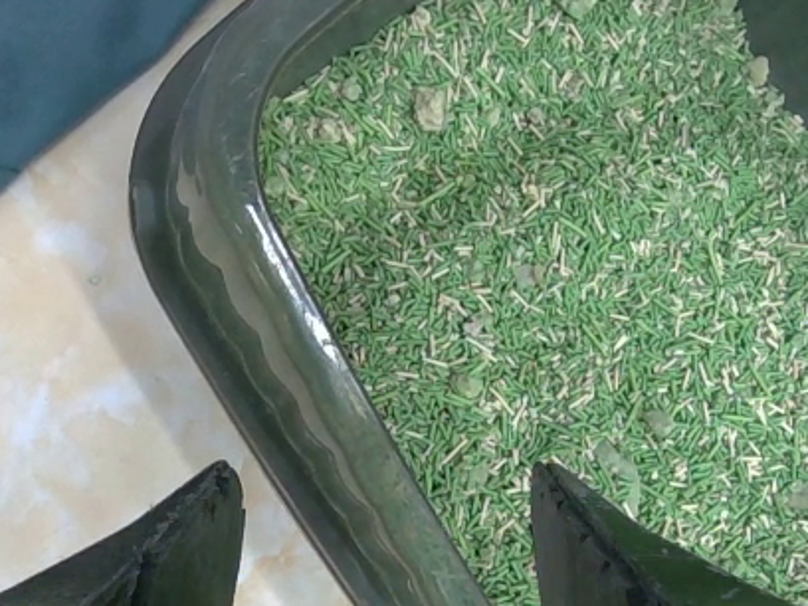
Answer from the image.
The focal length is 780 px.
If a marble started at the green litter at (x=577, y=244) and rolled straight toward the right edge of the photo, would it cross the photo's centre line?
No
To measure how far the green litter at (x=577, y=244) is from the gripper, holding the tape's zero end at the gripper, which way would the tape run as seen from the camera, left or right?
Right
